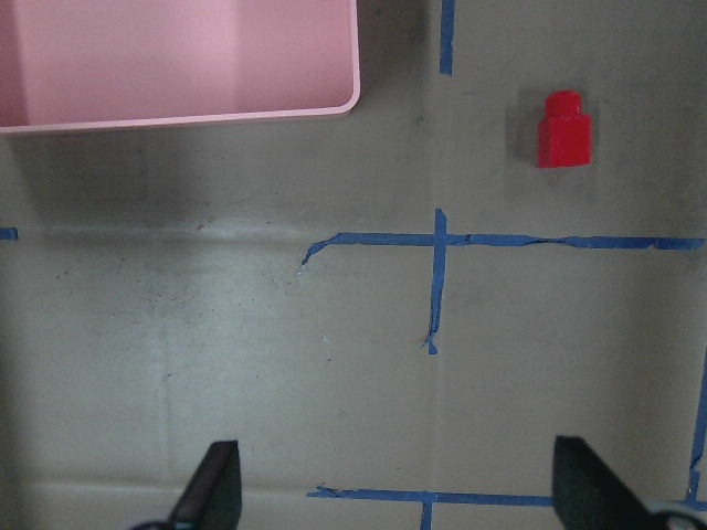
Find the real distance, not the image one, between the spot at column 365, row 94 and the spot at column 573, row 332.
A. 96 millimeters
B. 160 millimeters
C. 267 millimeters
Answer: C.
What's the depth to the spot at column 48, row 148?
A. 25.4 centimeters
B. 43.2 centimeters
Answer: B.
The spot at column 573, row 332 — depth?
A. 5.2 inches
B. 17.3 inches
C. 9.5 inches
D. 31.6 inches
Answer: B.
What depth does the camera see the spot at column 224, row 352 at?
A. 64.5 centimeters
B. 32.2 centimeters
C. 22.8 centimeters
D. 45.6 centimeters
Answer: D.
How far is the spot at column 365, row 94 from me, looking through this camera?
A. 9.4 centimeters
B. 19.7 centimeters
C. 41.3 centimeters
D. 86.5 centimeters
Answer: C.
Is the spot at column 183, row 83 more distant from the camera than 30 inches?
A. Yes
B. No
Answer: B.
